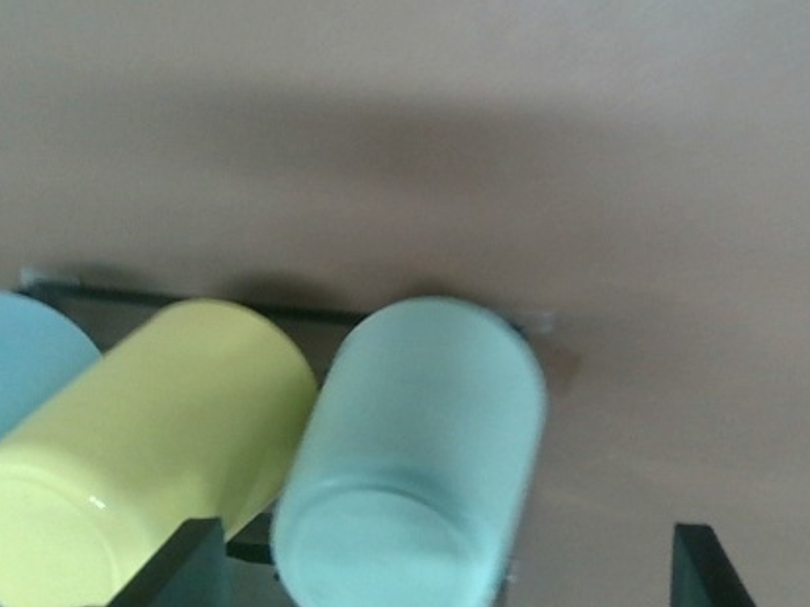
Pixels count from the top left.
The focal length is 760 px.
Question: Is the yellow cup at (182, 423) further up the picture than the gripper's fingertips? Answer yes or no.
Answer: Yes

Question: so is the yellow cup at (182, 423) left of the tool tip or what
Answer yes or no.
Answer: Yes

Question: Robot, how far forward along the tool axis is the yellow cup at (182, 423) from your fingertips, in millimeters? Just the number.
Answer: 47

